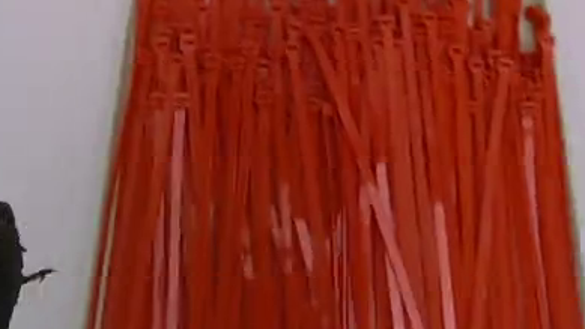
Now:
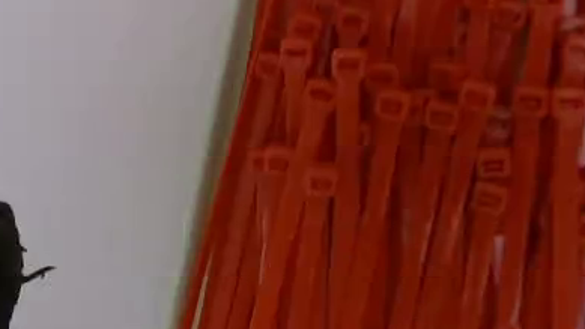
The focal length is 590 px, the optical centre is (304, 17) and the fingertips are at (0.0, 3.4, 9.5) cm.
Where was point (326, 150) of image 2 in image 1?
[181, 87]
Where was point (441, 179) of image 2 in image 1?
[240, 94]
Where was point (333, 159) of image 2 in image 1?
[185, 90]
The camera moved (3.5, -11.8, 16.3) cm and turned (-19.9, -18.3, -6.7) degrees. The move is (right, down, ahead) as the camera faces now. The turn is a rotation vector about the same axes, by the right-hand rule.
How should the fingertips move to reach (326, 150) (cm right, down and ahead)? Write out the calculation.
Match in image 1: (181, 87)
Lens distortion: small
With the camera's turn undone = (181, 87) rotated by (19.9, 18.3, 6.7) degrees = (377, -125)
Disparity in y = -125 − 150 = -275 px
Pixels from centre = -125 − 17 = -142 px
Depth = (focal length × move down − pixels from centre × move ahead) ÷ disparity = (590 × (-11.8) − (-142) × 16.3) ÷ (-275) = (-6962 − (-2314.6)) ÷ (-275) = -4647.4 ÷ (-275) = 16.9 cm
Right of the camera = (x − centre x) × depth ÷ focal length = (326 − 304) × 16.9 ÷ 590 = 0.6 cm
Down from the camera = (y − centre y) × depth ÷ focal length = (150 − 17) × 16.9 ÷ 590 = 3.8 cm
Offset = (right, down, depth) − fingertips = (0.6, 3.8, 16.9) − (0.0, 3.4, 9.5) = (0.6, 0.4, 7.4) cm
Would closing now pinch that exact spot? no
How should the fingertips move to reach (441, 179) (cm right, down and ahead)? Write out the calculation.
Match in image 1: (240, 94)
Lens distortion: small
With the camera's turn undone = (240, 94) rotated by (19.9, 18.3, 6.7) degrees = (436, -112)
Disparity in y = -112 − 179 = -291 px
Pixels from centre = -112 − 17 = -129 px
Depth = (focal length × move down − pixels from centre × move ahead) ÷ disparity = (590 × (-11.8) − (-129) × 16.3) ÷ (-291) = (-6962 − (-2102.7)) ÷ (-291) = -4859.3 ÷ (-291) = 16.7 cm
Right of the camera = (x − centre x) × depth ÷ focal length = (441 − 304) × 16.7 ÷ 590 = 3.9 cm
Down from the camera = (y − centre y) × depth ÷ focal length = (179 − 17) × 16.7 ÷ 590 = 4.6 cm
Offset = (right, down, depth) − fingertips = (3.9, 4.6, 16.7) − (0.0, 3.4, 9.5) = (3.9, 1.2, 7.2) cm
Would closing now pinch that exact spot? no
